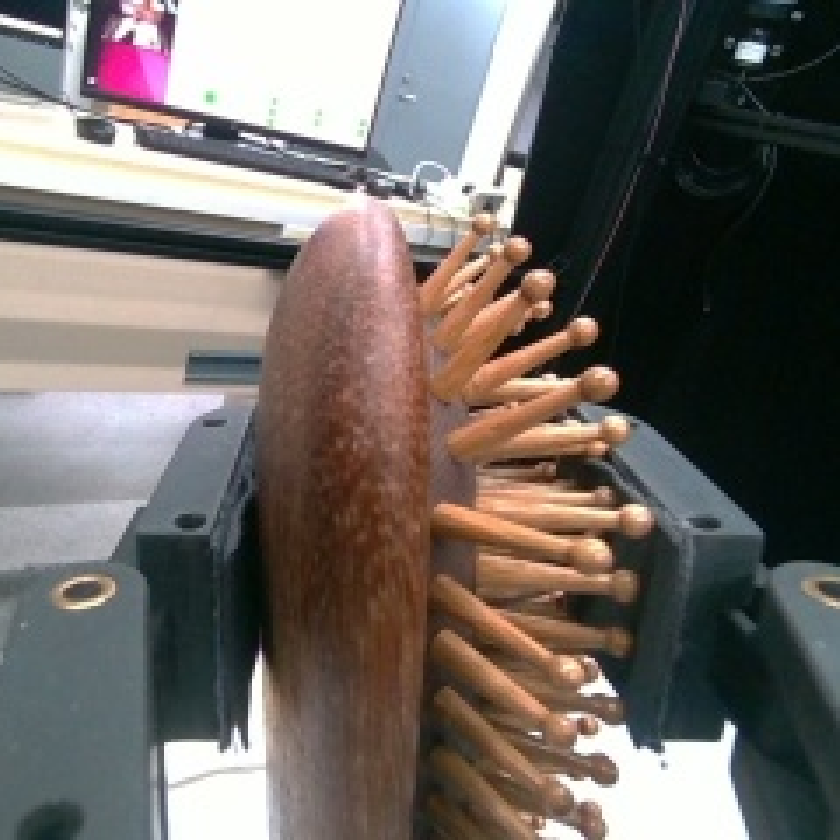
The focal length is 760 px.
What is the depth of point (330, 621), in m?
0.075
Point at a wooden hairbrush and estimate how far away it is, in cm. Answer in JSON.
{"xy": [446, 764], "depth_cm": 9.0}
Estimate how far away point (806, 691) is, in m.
0.064
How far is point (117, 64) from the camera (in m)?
1.433
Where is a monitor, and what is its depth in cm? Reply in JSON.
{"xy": [267, 68], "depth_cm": 153.3}
